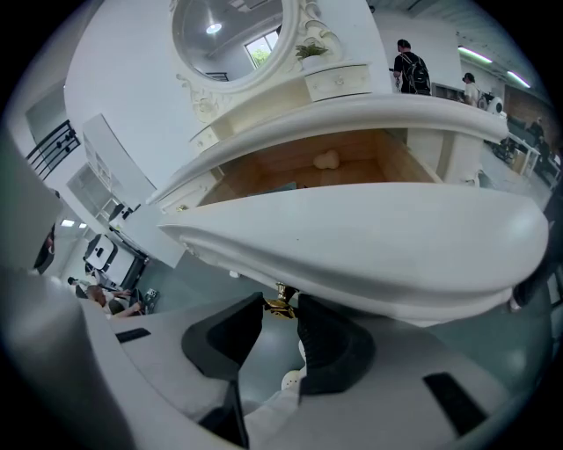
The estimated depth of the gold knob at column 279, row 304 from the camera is 94mm.
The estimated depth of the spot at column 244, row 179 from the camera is 287mm.
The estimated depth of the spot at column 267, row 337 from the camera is 623mm.
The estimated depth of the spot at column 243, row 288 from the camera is 837mm.
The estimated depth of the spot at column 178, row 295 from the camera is 999mm.
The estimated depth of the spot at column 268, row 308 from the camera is 94mm.
